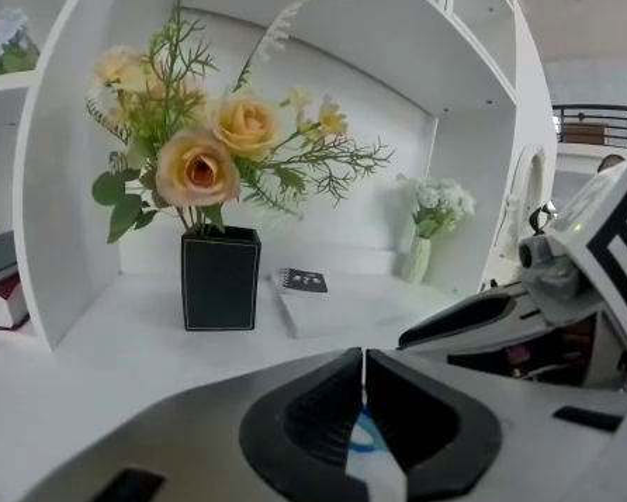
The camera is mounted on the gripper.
<question>Which is closer to where the photo was taken from, the black vase at pixel (220, 283) or the spot at pixel (533, 86)?</question>
<answer>the black vase at pixel (220, 283)</answer>
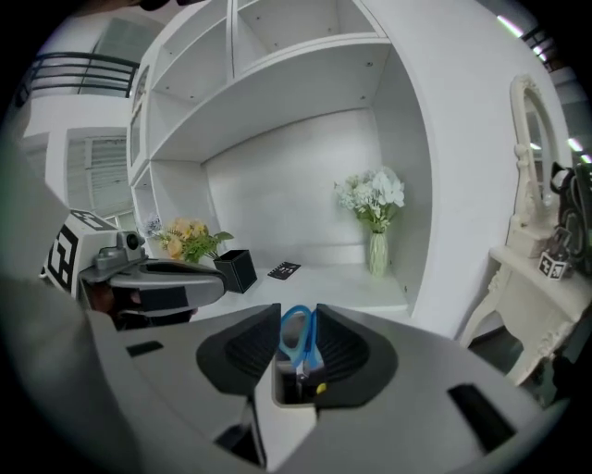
<question>Which is closer to where the photo was taken from, the square black holder at pixel (237, 269) or the small black spiral-bound notebook at pixel (284, 270)?</question>
<answer>the square black holder</answer>
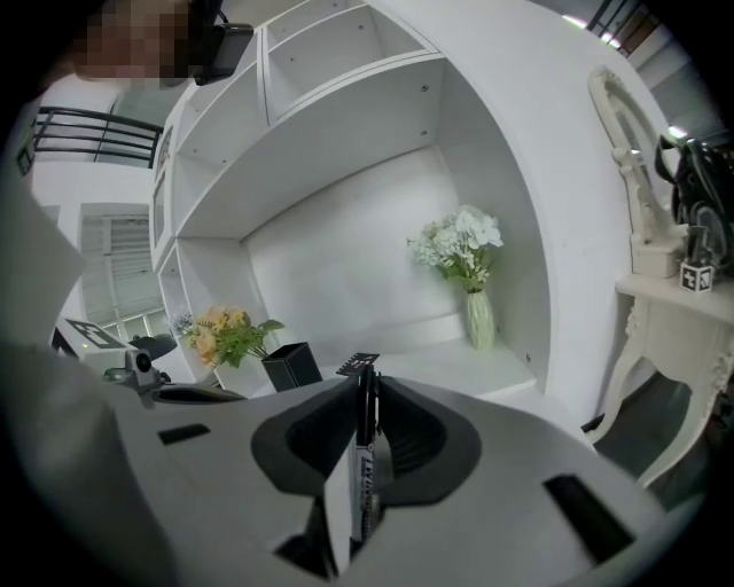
<question>Which is closer to where the photo was taken from, the spot at pixel (346, 225) or the spot at pixel (374, 380)?</question>
<answer>the spot at pixel (374, 380)</answer>
